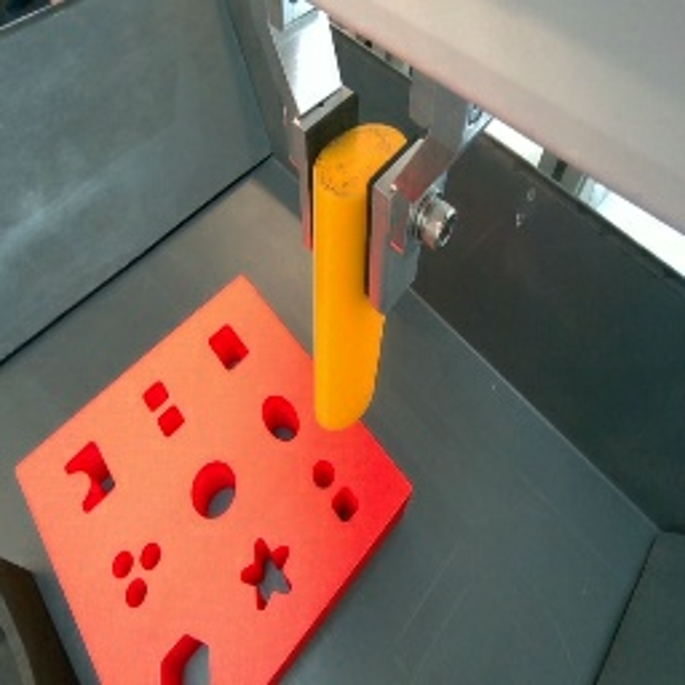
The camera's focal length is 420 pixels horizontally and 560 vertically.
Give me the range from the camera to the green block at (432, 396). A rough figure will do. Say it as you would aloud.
not found
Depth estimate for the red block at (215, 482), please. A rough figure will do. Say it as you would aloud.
thirty-six centimetres
